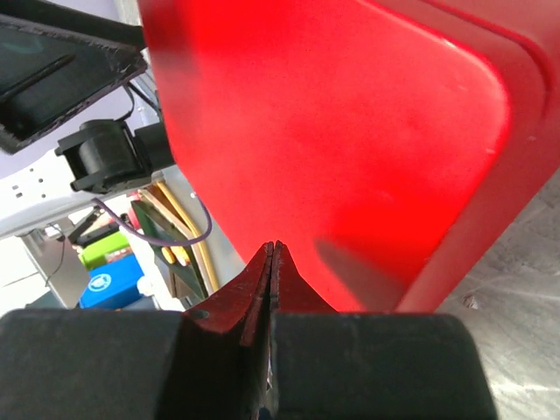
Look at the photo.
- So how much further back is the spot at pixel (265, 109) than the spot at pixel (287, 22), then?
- In this image, the spot at pixel (265, 109) is behind the spot at pixel (287, 22) by roughly 3.6 cm.
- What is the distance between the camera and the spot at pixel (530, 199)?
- The spot at pixel (530, 199) is at a depth of 12.7 cm.
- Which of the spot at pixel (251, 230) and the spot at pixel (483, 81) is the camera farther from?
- Seen from the camera, of the spot at pixel (251, 230) and the spot at pixel (483, 81) the further one is the spot at pixel (251, 230).
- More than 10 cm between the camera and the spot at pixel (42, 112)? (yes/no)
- yes
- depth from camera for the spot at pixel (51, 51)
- The camera's distance to the spot at pixel (51, 51) comes out to 17.7 cm.
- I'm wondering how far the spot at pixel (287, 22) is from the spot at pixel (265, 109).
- The segment joining the spot at pixel (265, 109) and the spot at pixel (287, 22) has a length of 4.0 cm.
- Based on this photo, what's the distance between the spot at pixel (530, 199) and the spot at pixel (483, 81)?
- As the crow flies, the spot at pixel (530, 199) to the spot at pixel (483, 81) is 8.8 cm.
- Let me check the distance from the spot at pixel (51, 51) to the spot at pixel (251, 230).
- Taking depth into account, the spot at pixel (51, 51) and the spot at pixel (251, 230) are 14.4 cm apart.
